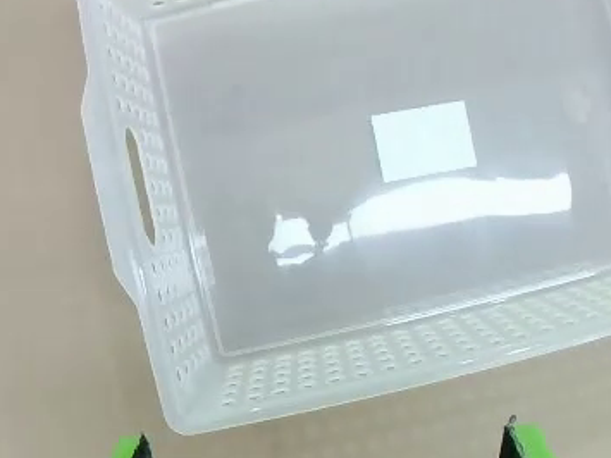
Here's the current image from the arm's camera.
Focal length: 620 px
What's your best estimate of how long the white label is, in inches? Round it. Around 2in
In this image, is the white label narrower than 0.6in? No
How far from the camera would you say the white label is, in inches? Round it. Around 12in
